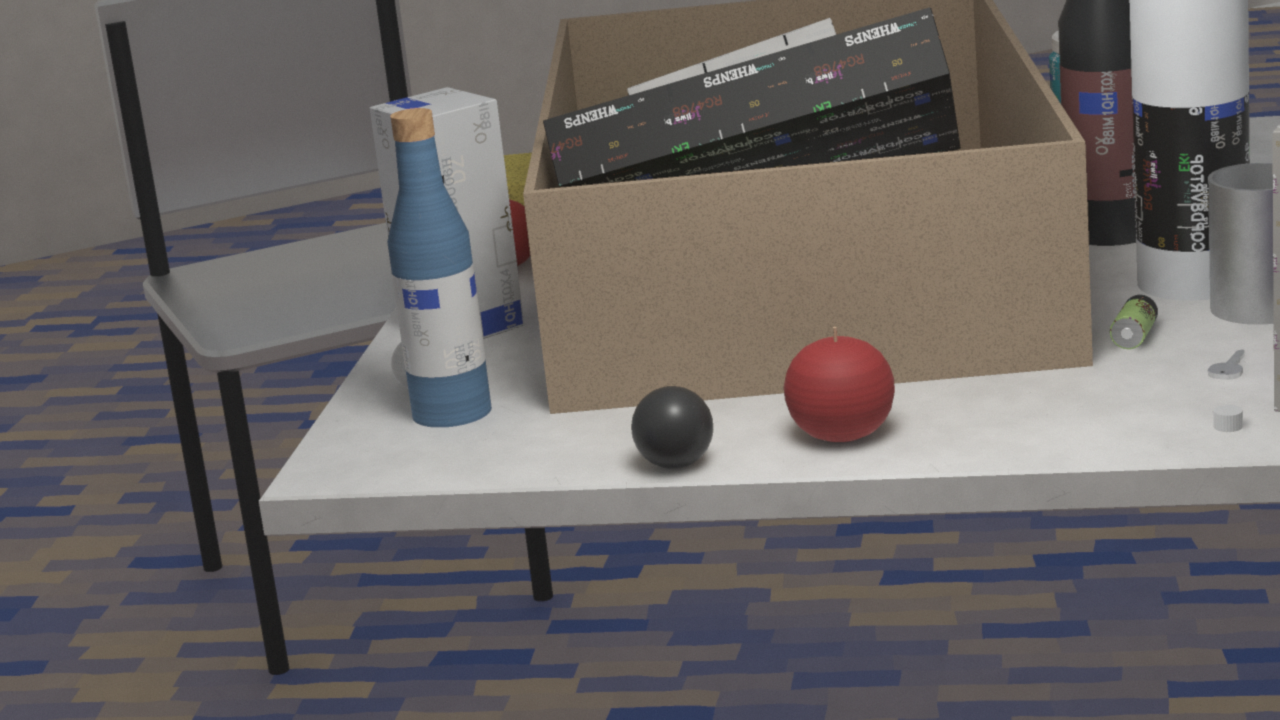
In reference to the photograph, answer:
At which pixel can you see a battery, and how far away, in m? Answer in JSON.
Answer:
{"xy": [1133, 322], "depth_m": 1.713}

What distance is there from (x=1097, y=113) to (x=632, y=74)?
0.503m

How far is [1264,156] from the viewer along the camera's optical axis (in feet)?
7.061

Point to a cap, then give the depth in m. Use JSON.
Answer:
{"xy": [1228, 418], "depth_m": 1.556}

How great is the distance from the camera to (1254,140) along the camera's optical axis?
2.205m

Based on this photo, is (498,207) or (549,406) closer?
(549,406)

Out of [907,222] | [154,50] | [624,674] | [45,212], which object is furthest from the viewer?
[45,212]

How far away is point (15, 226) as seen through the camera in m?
5.031

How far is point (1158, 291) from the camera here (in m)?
1.820

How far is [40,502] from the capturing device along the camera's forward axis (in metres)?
3.739

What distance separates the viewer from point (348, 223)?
5083 millimetres

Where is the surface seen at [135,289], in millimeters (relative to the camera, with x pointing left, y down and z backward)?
(1040, -145, -4780)

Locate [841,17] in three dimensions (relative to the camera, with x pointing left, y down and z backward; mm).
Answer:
(-192, -326, -2209)

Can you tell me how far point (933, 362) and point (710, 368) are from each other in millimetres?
163

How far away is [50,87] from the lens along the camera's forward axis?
16.327ft

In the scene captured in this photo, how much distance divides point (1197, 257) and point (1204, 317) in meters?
0.053

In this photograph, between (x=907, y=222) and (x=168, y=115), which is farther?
(x=168, y=115)

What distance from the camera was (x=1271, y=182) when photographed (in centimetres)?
177.2

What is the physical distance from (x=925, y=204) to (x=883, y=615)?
1489mm
